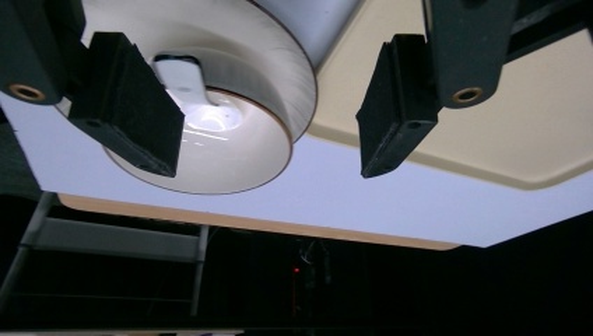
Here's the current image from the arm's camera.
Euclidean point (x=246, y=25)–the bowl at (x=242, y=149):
0.083 m
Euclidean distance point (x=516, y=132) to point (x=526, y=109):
0.034 m
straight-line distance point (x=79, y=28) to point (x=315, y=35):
0.167 m
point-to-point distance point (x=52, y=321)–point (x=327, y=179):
0.967 m
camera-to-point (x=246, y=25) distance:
0.188 m
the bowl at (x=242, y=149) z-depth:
0.224 m
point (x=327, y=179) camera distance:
0.376 m
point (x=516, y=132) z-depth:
0.308 m
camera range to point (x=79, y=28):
0.067 m
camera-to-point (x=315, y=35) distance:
0.210 m
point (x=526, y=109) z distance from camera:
0.280 m
